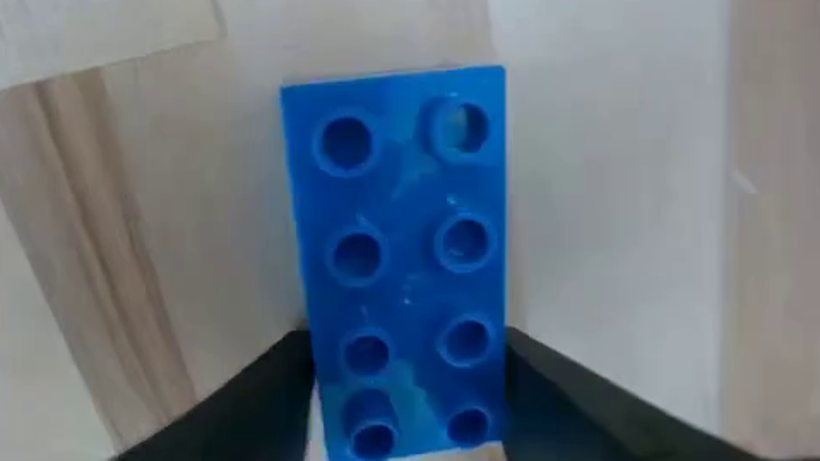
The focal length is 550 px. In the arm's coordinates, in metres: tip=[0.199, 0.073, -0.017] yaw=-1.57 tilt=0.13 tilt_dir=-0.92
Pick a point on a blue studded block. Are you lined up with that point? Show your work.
Blue studded block: at (399, 240)
Going straight down, the gripper lands at: (399, 352)
Offset right in the picture ≈ -0.005 m
Offset up in the picture ≈ 0.028 m
Picture right, in the arm's axes = (cos(yaw), sin(yaw)) = (cos(-1.57), sin(-1.57)) = (0.001, -1.000)
Picture up, in the arm's axes = (-sin(yaw), cos(yaw)) = (1.000, 0.001)
Move = offset right * picture right + offset up * picture up = -0.005 * (0.001, -1.000) + 0.028 * (1.000, 0.001) = (0.028, 0.005) m
Goal = tip + move = (0.199, 0.073) + (0.028, 0.005) = (0.227, 0.078) m
Distance to move = sqrt(0.028^2 + 0.005^2) = 0.028 m
Lined up (within 0.02 m)? 0.028 >= 0.02, so no
